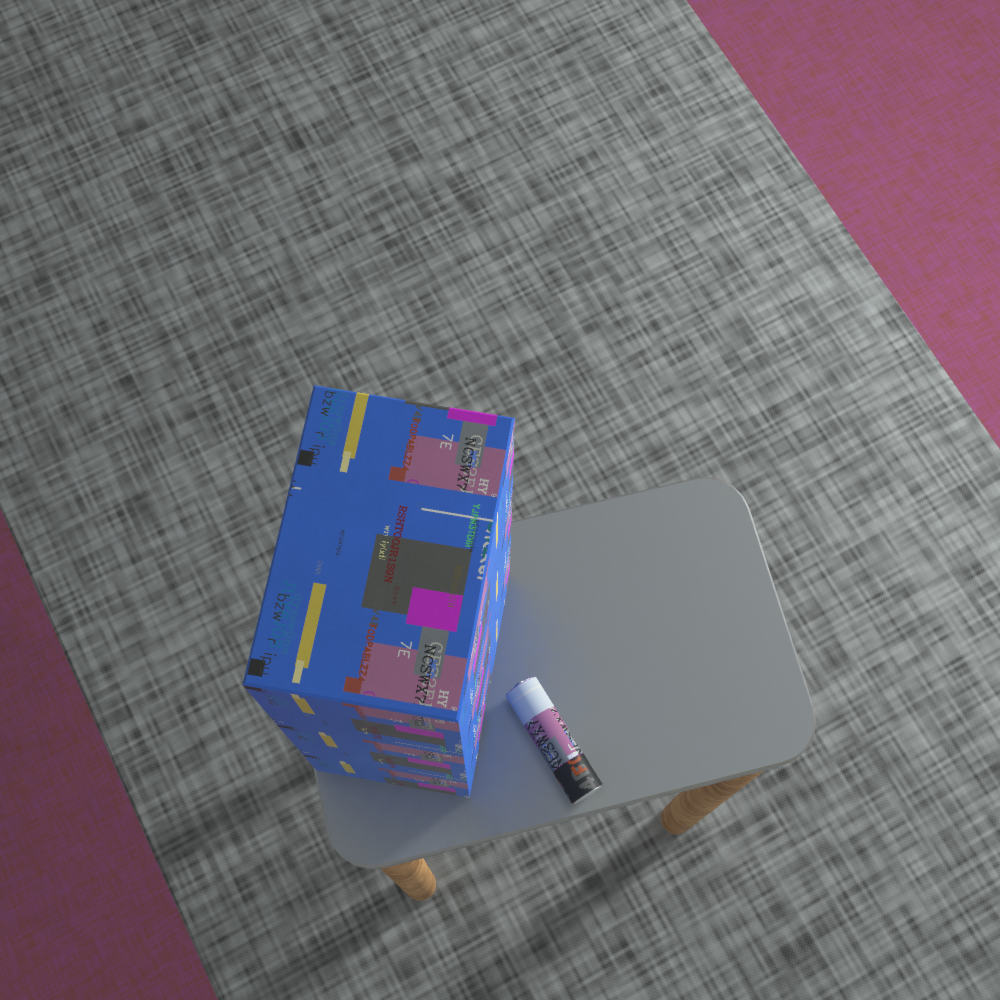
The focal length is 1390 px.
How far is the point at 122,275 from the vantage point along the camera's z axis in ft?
3.182

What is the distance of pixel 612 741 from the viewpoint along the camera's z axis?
1.820 ft

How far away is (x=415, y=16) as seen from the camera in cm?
104.1

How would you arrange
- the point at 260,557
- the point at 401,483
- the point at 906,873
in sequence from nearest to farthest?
the point at 401,483
the point at 906,873
the point at 260,557

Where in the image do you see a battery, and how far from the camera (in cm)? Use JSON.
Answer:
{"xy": [553, 740], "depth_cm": 54.1}

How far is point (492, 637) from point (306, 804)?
385 mm

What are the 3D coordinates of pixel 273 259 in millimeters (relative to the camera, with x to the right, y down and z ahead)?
(-159, -168, 974)

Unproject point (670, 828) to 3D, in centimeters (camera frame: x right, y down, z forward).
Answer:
(10.2, 19.7, 83.3)

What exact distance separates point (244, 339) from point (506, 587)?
1.482 feet

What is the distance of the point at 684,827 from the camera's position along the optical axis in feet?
2.653

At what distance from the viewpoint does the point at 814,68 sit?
1.936 m

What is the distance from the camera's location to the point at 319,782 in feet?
1.802

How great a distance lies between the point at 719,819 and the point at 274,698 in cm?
51.0

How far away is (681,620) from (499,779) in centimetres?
9.9

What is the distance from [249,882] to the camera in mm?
837

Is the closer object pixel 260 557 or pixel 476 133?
pixel 260 557

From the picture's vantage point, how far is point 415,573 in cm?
39.9

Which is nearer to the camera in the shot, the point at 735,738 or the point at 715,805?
the point at 735,738
